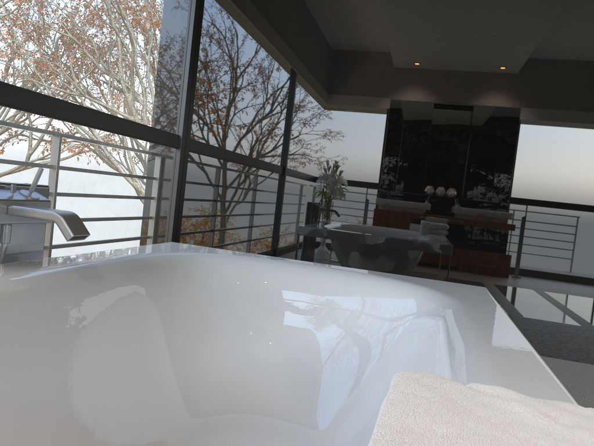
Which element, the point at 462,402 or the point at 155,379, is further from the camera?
the point at 155,379

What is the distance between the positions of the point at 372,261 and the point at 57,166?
348 cm

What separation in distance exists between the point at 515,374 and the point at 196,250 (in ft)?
4.66

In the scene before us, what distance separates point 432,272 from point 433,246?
0.16m

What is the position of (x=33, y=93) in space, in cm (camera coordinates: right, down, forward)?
(-111, -52, 217)

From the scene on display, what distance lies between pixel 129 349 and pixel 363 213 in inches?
78.2

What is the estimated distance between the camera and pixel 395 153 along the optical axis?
10.5ft

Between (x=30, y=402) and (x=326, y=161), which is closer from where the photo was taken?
(x=30, y=402)

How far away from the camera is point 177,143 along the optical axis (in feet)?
11.3

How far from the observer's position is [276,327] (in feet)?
6.30

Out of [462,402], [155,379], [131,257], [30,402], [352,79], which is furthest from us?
[352,79]

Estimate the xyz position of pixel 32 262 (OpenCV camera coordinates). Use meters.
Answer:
(-0.73, 0.12, 1.42)

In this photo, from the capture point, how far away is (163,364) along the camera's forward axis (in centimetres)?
166

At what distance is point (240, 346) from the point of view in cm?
188

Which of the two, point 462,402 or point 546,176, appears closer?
point 462,402

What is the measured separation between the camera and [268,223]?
339 centimetres

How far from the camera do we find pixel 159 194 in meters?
6.99

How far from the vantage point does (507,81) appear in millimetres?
3026

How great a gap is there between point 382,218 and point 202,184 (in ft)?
4.06

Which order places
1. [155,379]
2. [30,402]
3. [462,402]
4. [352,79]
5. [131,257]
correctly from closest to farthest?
[462,402], [30,402], [155,379], [131,257], [352,79]

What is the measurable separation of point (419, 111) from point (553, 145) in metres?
0.79

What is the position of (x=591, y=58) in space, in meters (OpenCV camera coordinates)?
(1.67, -0.90, 2.92)

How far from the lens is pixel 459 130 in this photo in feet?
10.2
